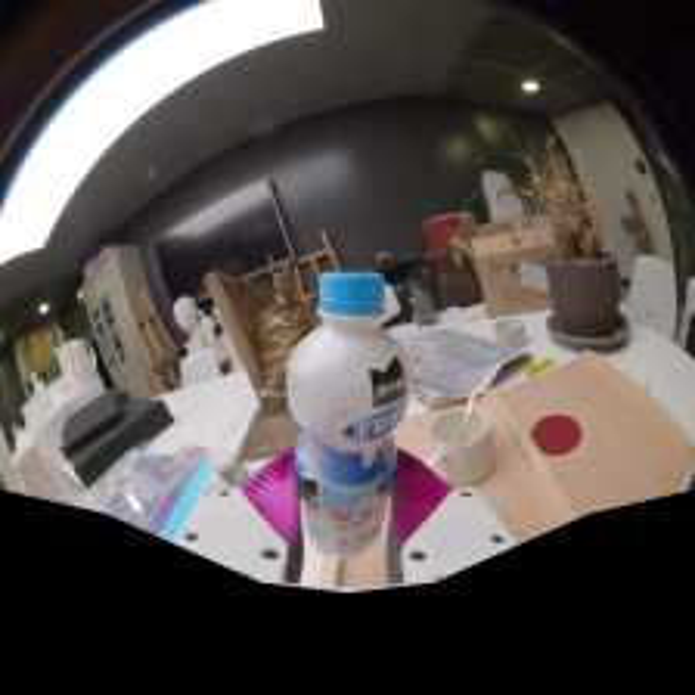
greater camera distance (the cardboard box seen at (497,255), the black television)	the black television
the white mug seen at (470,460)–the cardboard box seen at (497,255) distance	27.5 in
